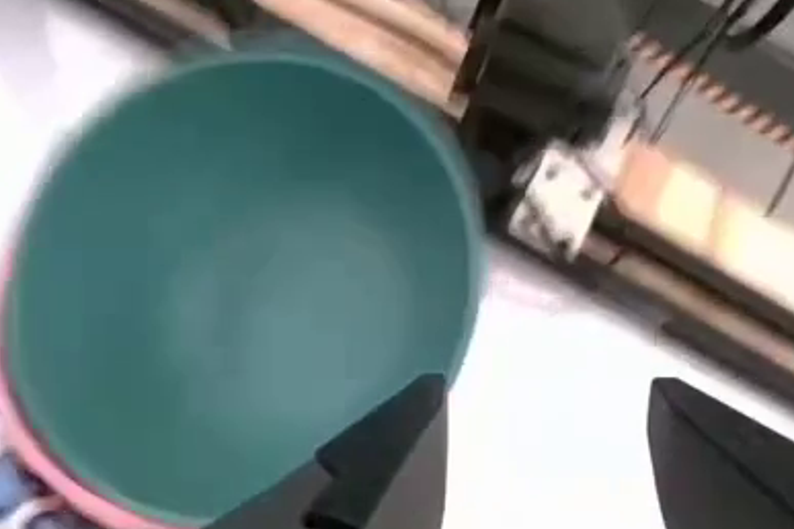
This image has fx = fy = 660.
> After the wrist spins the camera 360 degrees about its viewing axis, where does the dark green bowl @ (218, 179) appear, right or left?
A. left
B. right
A
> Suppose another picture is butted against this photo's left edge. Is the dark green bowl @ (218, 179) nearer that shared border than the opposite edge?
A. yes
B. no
A
